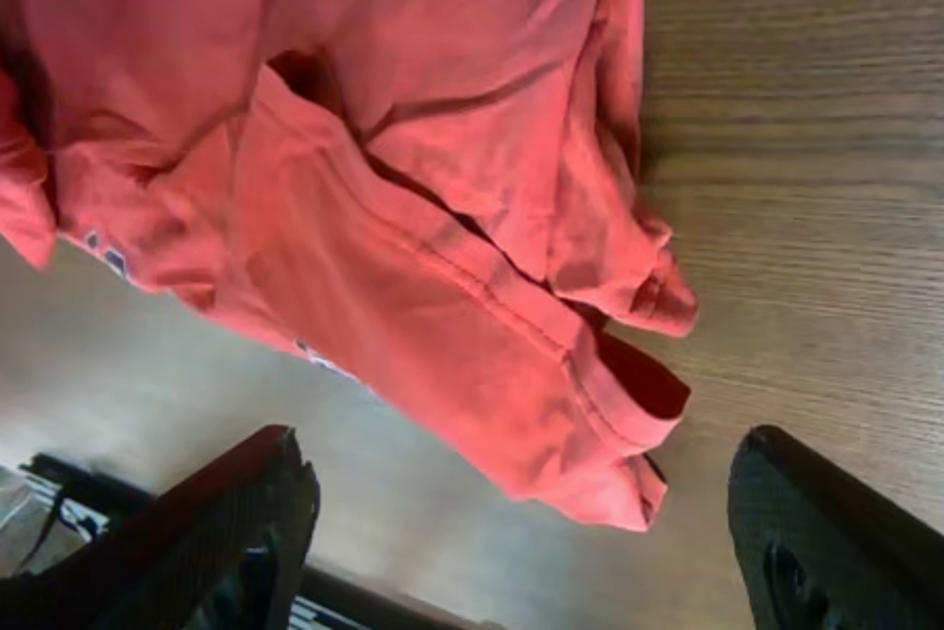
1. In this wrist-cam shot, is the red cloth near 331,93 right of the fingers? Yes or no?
No
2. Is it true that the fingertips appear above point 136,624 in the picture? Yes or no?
Yes
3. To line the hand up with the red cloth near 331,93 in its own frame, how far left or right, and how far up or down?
Left by 0.063 m and up by 0.037 m
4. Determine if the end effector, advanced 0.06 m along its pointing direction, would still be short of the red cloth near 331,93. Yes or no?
Yes
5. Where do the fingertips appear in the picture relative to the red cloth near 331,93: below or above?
Below
